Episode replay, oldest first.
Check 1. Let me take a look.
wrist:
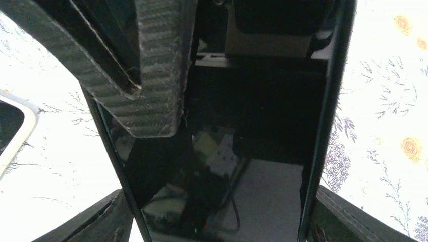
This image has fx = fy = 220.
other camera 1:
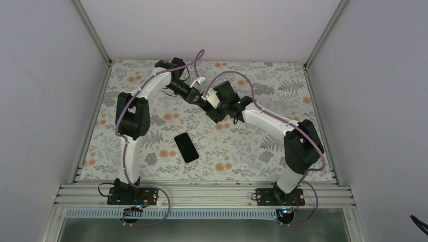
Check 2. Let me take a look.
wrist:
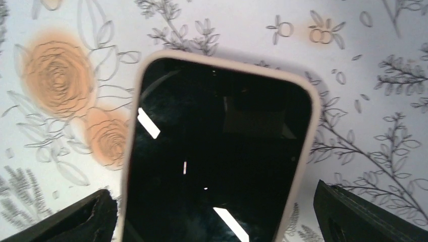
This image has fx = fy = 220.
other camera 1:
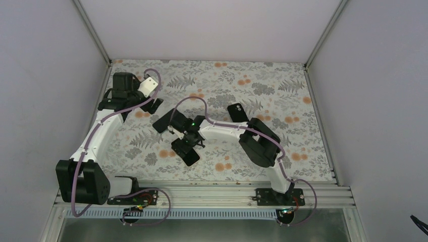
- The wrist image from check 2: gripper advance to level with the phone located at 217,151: 11 millimeters
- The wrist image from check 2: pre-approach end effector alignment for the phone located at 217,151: 1 millimeter left, then 18 millimeters up
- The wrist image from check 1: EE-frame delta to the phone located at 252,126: 10 millimeters right, then 43 millimeters up, then 14 millimeters back
